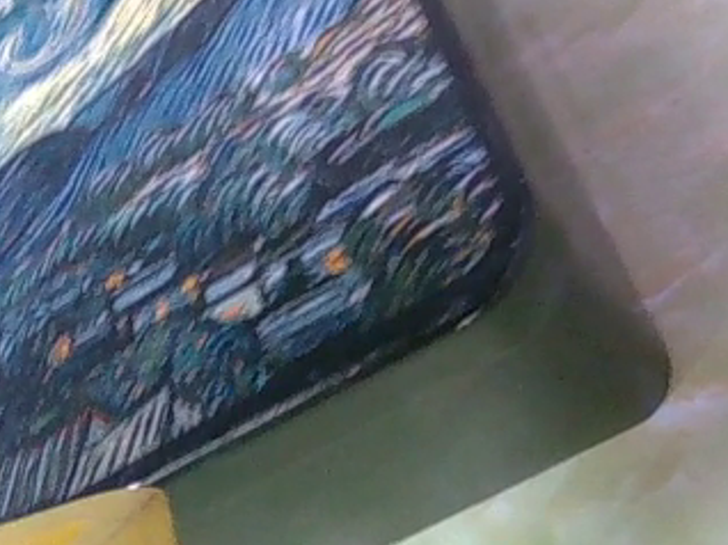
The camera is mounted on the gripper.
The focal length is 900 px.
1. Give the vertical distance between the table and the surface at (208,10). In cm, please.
Measured up from the table, the surface at (208,10) is at 8.6 centimetres.
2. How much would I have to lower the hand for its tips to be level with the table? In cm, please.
The tool tip's height over the table is 9.1 centimetres.
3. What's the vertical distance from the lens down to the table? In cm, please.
The camera is 18.1 centimetres above the table.
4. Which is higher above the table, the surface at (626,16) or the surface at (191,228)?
Of the surface at (626,16) and the surface at (191,228), the surface at (191,228) is higher.
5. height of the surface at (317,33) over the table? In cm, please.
The surface at (317,33) is 8.5 centimetres above the table.
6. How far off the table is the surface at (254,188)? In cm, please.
Relative to the table, the height of the surface at (254,188) is 8.5 centimetres.
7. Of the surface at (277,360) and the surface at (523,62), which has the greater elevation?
The one that's higher is the surface at (277,360).
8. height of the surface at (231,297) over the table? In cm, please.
Measured up from the table, the surface at (231,297) is at 8.5 centimetres.
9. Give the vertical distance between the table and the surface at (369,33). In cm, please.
Relative to the table, the height of the surface at (369,33) is 8.5 centimetres.
